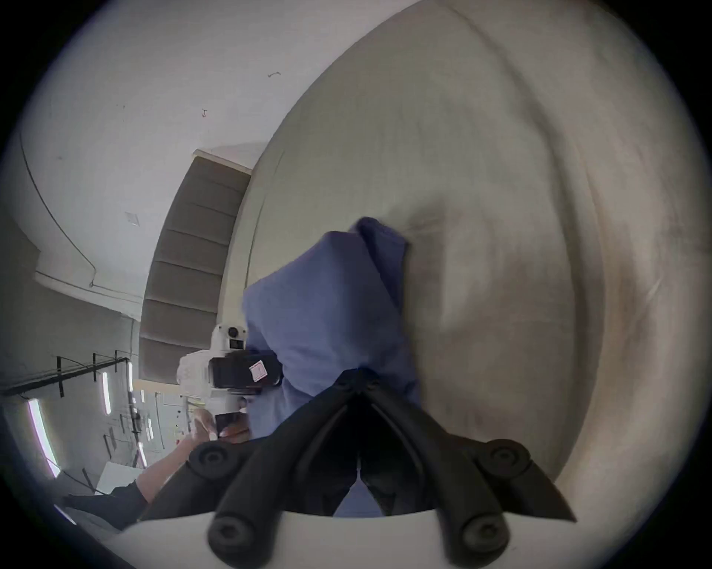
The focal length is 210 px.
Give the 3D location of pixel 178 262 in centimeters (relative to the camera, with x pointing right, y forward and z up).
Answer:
(-76.4, 69.6, 9.8)

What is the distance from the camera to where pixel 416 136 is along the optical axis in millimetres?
125

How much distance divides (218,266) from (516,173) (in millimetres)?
1029

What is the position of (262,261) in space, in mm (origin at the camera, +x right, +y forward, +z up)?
(-152, 319, 38)

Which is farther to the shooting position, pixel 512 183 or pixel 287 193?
pixel 287 193

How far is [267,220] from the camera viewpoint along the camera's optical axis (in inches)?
13.99

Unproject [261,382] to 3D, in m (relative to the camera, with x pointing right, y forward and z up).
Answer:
(-0.095, 0.185, -0.099)

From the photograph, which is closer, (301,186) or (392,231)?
(392,231)

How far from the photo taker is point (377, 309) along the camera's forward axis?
11.3 cm

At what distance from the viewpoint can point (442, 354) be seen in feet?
0.298

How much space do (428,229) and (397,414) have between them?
9.1 cm

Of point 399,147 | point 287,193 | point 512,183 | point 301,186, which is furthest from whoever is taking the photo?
point 287,193

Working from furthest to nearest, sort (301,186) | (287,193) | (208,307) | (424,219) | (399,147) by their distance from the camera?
1. (208,307)
2. (287,193)
3. (301,186)
4. (399,147)
5. (424,219)

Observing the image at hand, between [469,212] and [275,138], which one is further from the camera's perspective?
[275,138]

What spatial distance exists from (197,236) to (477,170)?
3.465 ft

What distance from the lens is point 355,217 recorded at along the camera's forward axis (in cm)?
15.7

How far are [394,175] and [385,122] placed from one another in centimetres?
7.5

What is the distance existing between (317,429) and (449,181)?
0.436ft

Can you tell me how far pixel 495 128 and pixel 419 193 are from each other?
0.212ft

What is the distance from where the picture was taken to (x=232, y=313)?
1.516 ft

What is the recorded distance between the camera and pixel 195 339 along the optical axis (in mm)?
690

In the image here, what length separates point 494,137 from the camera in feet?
0.267

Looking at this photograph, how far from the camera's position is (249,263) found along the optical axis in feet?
1.323
